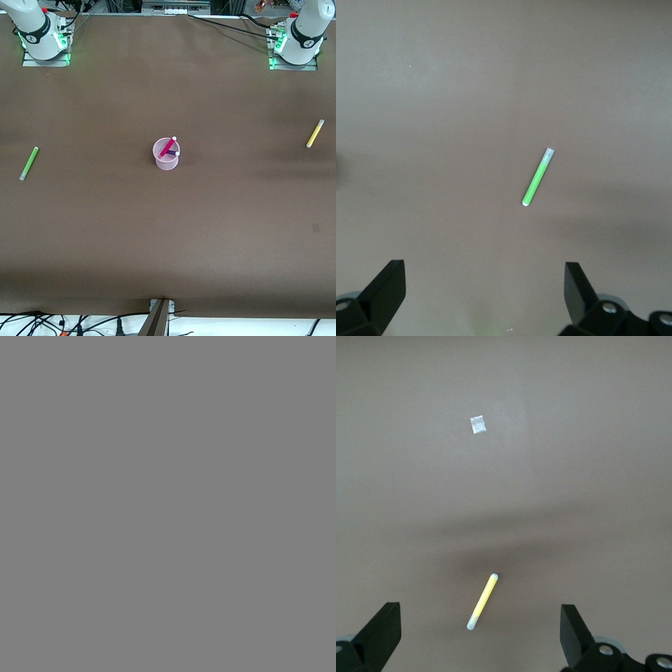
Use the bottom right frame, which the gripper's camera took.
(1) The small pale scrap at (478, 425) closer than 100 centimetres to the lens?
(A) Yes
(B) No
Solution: A
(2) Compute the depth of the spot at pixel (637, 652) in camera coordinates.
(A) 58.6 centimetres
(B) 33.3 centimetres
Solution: A
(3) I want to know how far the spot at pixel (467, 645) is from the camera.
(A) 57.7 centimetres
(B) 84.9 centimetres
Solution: A
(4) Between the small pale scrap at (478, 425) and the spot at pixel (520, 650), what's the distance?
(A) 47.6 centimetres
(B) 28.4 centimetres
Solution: A
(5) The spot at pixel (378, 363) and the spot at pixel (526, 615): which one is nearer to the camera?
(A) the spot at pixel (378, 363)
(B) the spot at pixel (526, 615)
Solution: A
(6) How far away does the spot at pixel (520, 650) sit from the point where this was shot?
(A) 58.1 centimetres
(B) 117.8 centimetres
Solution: A
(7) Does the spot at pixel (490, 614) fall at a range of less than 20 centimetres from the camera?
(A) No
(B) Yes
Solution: A
